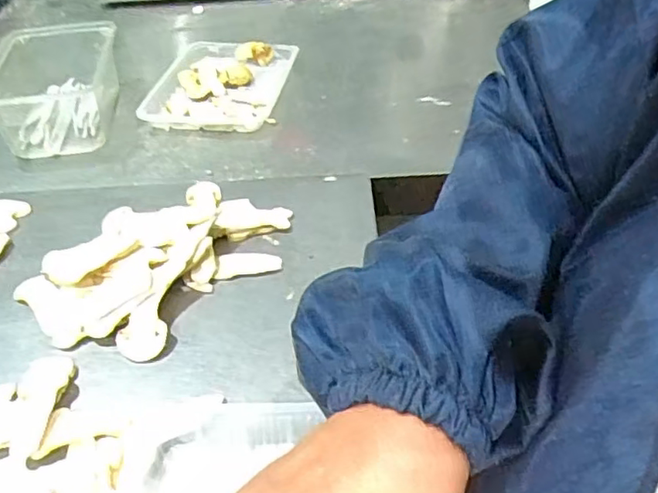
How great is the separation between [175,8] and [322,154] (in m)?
0.434

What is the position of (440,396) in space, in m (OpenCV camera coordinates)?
(0.043, 0.057, 0.230)

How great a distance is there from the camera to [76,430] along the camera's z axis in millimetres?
334

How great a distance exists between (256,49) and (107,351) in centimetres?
42.6

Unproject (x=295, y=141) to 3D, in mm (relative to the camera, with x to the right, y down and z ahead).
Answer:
(-32, -101, 572)

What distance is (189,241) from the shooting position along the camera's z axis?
0.430 meters

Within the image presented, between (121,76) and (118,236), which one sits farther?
(121,76)

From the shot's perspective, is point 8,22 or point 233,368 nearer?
point 233,368

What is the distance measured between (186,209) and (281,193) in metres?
0.085

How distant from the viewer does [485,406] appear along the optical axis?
0.747ft

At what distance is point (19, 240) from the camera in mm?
470

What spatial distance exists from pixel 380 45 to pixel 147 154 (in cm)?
35.2

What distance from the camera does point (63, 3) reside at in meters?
0.880

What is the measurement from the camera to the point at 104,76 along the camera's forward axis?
0.665 m

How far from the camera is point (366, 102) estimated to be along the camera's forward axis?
63.7 cm

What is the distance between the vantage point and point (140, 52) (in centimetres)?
75.8

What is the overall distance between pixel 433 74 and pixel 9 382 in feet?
1.775

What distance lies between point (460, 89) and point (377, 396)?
494mm

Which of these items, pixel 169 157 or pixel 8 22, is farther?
pixel 8 22

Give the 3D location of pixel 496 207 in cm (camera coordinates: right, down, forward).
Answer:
(8.1, -1.9, 28.8)

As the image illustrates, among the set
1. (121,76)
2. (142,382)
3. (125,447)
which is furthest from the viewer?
(121,76)

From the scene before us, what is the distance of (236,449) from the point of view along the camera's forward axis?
32.9 cm

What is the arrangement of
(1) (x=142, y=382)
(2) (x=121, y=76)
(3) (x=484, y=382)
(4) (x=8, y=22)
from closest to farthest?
(3) (x=484, y=382) → (1) (x=142, y=382) → (2) (x=121, y=76) → (4) (x=8, y=22)
